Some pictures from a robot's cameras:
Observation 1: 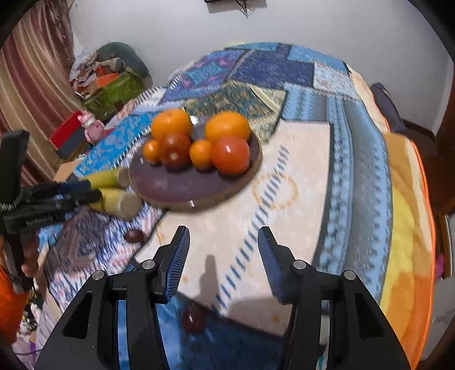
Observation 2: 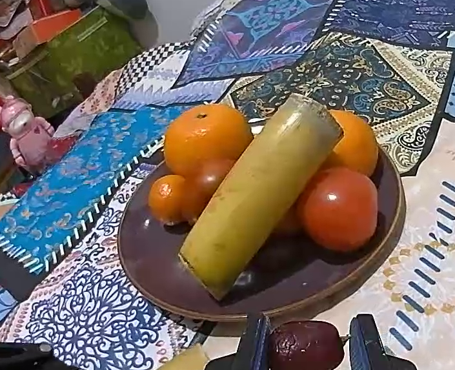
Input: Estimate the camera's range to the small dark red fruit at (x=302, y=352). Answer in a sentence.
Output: The camera is 10.5 cm from the small dark red fruit at (x=302, y=352).
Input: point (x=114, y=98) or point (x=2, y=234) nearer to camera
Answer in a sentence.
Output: It looks like point (x=2, y=234) is nearer.
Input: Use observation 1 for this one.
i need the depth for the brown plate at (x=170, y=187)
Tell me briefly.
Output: Maybe 22.4 cm.
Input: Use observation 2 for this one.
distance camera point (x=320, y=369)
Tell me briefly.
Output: Around 10.6 cm.
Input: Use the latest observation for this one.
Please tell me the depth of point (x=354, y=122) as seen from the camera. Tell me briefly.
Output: Depth: 24.4 cm.
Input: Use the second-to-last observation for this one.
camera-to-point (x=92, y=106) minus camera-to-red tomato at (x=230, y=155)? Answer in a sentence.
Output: I'd say 96.6 cm.
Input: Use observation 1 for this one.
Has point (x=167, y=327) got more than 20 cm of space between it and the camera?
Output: no
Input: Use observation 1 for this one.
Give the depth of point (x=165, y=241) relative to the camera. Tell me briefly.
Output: 17.9 cm or so.
